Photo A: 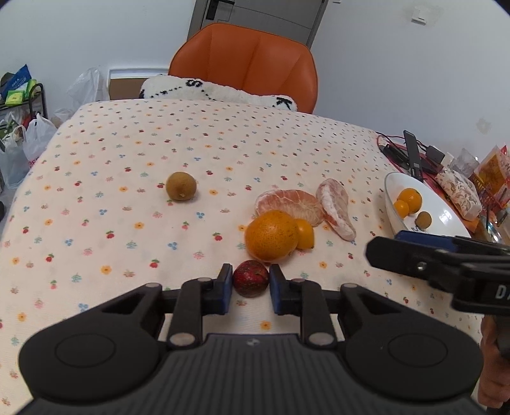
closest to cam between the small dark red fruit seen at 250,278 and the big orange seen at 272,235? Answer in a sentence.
Between the small dark red fruit seen at 250,278 and the big orange seen at 272,235, the lens is nearest to the small dark red fruit.

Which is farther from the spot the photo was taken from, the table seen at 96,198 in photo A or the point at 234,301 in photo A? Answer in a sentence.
Between the point at 234,301 in photo A and the table seen at 96,198 in photo A, the one that lies farther from the camera is the table seen at 96,198 in photo A.

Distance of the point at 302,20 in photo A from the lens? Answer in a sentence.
The range from the camera to the point at 302,20 in photo A is 1.256 m.

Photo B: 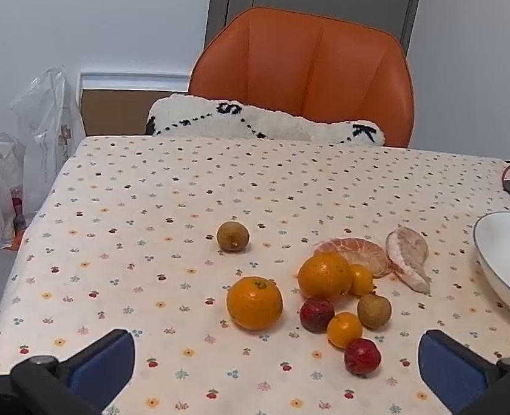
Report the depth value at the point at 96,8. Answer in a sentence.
Along the camera's viewing axis, the point at 96,8 is 1.545 m out.

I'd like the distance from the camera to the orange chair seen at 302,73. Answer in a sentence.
The orange chair seen at 302,73 lies at roughly 0.968 m from the camera.

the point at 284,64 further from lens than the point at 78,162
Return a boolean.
true

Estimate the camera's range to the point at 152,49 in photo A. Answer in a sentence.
The camera's distance to the point at 152,49 in photo A comes out to 1.146 m.

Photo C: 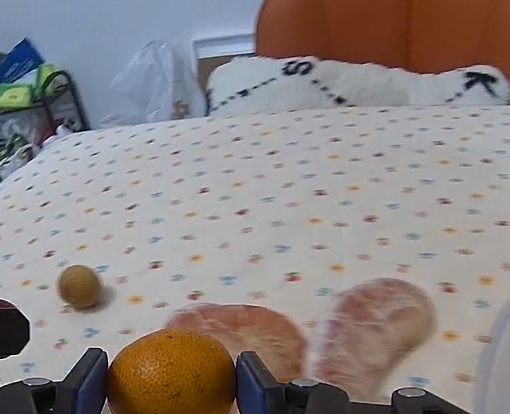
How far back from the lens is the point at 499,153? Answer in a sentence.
The scene depth at the point at 499,153 is 0.368 m.

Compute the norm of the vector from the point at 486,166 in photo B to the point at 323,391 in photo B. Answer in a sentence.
Going straight from the point at 486,166 in photo B to the point at 323,391 in photo B covers 0.584 m.

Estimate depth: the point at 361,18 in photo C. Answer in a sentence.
The camera sees the point at 361,18 in photo C at a depth of 0.749 m.

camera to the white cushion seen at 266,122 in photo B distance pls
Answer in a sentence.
The white cushion seen at 266,122 in photo B appears at a camera distance of 0.891 m.

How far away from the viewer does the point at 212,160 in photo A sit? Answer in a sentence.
Relative to the camera, the point at 212,160 in photo A sits at a depth of 0.270 m.

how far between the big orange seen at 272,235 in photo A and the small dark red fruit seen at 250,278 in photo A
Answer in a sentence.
The estimated distance from the small dark red fruit seen at 250,278 in photo A to the big orange seen at 272,235 in photo A is 0.038 m.

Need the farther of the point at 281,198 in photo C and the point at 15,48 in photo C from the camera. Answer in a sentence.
Between the point at 281,198 in photo C and the point at 15,48 in photo C, the object deeper in the scene is the point at 15,48 in photo C.

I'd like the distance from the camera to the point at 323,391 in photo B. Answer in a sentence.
The camera's distance to the point at 323,391 in photo B comes out to 0.274 m.

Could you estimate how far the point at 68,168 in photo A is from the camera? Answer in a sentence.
The camera sees the point at 68,168 in photo A at a depth of 0.198 m.

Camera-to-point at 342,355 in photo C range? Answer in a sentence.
The point at 342,355 in photo C sits 0.211 m from the camera.

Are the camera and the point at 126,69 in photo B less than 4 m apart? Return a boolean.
true

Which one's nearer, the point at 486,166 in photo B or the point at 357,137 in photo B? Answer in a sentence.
From the camera's viewpoint, the closer of the point at 486,166 in photo B and the point at 357,137 in photo B is the point at 486,166 in photo B.

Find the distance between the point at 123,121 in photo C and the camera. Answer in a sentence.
The point at 123,121 in photo C is at a depth of 1.682 m.

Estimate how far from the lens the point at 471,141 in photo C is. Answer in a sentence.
From the lens, the point at 471,141 in photo C is about 0.389 m away.

